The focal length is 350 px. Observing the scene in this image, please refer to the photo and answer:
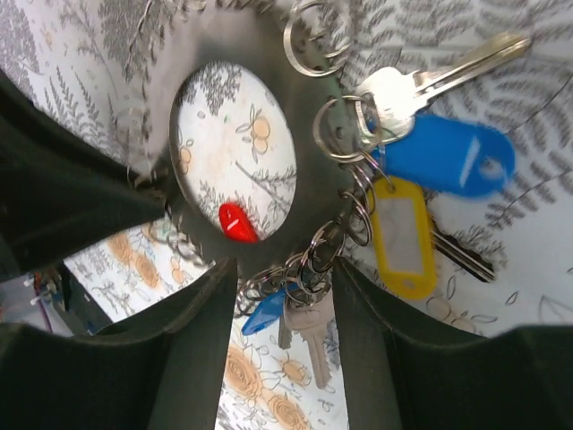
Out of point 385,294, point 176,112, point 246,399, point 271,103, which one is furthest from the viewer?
point 246,399

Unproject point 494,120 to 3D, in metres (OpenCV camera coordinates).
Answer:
(0.062, -0.029, 0.103)

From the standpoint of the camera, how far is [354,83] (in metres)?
0.126

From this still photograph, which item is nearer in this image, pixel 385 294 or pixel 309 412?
pixel 385 294

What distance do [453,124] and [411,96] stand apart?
17mm

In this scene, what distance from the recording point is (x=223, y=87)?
0.165 m

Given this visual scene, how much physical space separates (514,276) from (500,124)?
0.049 m

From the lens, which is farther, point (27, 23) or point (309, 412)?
point (27, 23)

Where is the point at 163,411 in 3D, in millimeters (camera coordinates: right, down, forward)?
(-24, 37, 68)

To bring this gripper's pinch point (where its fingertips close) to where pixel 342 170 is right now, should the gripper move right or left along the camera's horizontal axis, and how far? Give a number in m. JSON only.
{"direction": "right", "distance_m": 0.023}

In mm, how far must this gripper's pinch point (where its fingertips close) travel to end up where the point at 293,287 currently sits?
17

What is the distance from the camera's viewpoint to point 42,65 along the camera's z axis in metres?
0.277

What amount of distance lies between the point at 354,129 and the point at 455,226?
49mm

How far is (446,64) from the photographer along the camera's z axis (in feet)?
0.349

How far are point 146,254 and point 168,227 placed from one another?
49mm

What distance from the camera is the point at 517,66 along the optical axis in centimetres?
9.6

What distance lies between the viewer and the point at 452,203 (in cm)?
11.8

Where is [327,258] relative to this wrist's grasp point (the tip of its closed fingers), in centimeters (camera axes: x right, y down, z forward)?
(1.9, -0.2, 0.3)

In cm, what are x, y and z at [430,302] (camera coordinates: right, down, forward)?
(5.5, 3.2, 13.4)

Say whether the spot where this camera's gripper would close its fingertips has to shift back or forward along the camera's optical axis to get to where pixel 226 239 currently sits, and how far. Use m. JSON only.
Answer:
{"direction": "forward", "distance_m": 0.046}

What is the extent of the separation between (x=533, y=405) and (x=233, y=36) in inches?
6.35

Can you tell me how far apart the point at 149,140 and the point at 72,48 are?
3.80 inches

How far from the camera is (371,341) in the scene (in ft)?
0.264

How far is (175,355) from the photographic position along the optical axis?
0.069 m

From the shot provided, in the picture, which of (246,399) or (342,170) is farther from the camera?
(246,399)

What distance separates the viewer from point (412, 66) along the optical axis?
11.2 cm

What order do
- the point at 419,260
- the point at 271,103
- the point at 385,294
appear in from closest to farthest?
the point at 385,294, the point at 419,260, the point at 271,103
